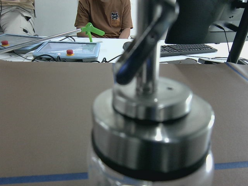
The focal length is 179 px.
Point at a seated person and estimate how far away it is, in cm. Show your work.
Location: (104, 16)
Edges: (75, 19), (131, 19)
Size in pixels = 131 - 75 = 56 px
Real size ≈ 48.6 cm
Depth = focal length * real size / size in pixels = 179 * 48.6 / 56 = 155.3 cm
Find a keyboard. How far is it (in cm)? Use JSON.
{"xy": [189, 49], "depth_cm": 105.7}
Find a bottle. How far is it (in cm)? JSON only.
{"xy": [151, 143], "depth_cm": 14.6}
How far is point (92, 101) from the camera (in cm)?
39.5
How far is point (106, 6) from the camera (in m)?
1.513
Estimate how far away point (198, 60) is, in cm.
86.6
